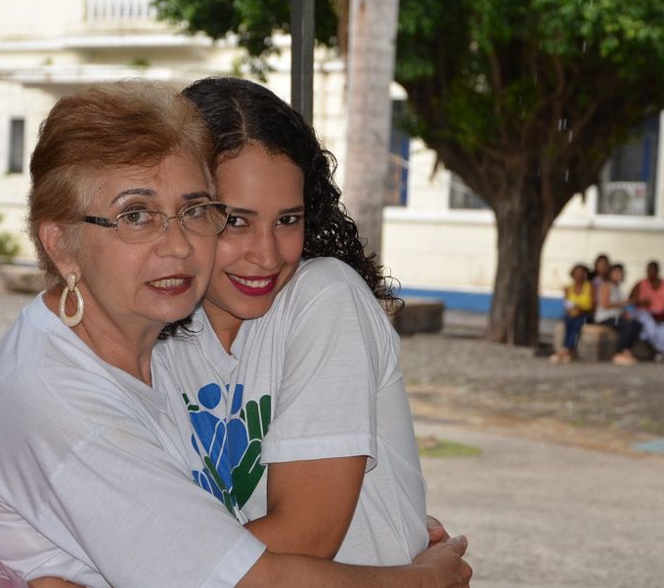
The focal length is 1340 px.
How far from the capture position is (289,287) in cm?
231

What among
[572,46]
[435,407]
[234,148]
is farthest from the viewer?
[572,46]

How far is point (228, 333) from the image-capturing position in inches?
94.4

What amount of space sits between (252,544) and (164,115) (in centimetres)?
67

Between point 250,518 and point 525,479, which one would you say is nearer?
point 250,518

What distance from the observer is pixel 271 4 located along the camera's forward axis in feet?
48.8

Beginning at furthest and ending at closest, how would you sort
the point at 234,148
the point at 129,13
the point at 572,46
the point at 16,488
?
the point at 129,13
the point at 572,46
the point at 234,148
the point at 16,488

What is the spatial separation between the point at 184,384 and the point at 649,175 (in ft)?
65.6

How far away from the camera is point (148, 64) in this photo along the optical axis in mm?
25577

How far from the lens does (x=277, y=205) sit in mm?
2380

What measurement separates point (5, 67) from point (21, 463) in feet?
88.6

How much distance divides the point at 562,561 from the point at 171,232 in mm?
4816

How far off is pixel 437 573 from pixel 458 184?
20876 mm

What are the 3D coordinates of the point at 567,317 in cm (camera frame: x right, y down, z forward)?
(281, 29, 1607)

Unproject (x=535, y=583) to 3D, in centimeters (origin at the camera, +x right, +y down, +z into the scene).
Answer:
(90, 129, 600)

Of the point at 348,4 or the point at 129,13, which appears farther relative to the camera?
the point at 129,13

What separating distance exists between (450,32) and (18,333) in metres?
13.8

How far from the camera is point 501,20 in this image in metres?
14.3

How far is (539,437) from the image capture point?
10.4 metres

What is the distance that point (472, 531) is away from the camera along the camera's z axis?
23.0ft

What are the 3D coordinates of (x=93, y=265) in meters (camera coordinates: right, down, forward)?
(-0.37, -0.04, 2.05)

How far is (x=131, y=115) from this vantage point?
6.58 ft

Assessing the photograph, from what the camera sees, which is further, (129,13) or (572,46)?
(129,13)
